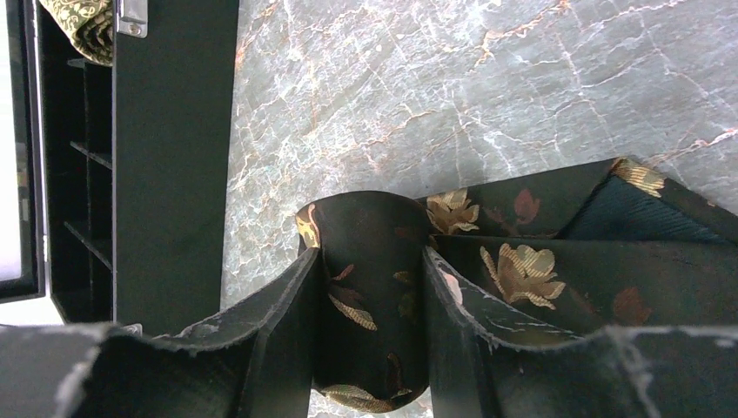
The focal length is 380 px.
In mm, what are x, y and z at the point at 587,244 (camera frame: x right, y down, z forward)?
(69, 11, 121)

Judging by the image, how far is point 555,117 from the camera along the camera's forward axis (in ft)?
0.447

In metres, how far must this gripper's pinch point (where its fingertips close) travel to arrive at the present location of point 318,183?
0.087

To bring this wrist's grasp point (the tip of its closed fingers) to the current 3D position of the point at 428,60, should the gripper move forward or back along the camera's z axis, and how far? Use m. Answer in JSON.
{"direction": "forward", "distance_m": 0.020}

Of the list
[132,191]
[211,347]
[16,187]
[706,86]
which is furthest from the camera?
[16,187]

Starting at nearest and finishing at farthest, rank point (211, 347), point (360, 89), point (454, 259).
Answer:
point (211, 347), point (454, 259), point (360, 89)

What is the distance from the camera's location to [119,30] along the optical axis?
0.215 m

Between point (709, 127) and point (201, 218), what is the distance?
29.0cm

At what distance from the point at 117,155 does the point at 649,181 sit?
0.892 feet

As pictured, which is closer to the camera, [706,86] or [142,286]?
[706,86]

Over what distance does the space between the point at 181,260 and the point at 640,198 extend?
0.283 metres

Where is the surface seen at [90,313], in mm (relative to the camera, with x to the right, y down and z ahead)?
(-289, 104, 378)

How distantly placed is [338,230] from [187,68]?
0.198 m

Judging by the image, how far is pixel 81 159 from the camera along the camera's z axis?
1.310 ft

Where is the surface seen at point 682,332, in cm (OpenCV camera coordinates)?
(2.8, 1.1, 3.4)

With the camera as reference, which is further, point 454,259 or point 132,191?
point 132,191

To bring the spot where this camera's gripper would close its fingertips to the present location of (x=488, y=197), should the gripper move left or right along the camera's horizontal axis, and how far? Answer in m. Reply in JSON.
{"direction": "right", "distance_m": 0.047}

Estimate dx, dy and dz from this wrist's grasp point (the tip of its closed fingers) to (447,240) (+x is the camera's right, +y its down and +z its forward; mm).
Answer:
(33, -6, 10)

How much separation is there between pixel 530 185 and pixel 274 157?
16.9 cm

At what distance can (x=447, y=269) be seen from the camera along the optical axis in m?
0.118

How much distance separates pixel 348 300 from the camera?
0.119 metres

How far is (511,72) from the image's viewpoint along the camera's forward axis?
0.145 m

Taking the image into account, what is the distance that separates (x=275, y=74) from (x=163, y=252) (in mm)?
150

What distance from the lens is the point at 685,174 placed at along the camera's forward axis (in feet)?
0.373

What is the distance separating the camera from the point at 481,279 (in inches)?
5.71

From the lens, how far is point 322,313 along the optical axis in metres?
0.123

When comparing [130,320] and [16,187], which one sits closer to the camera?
[130,320]
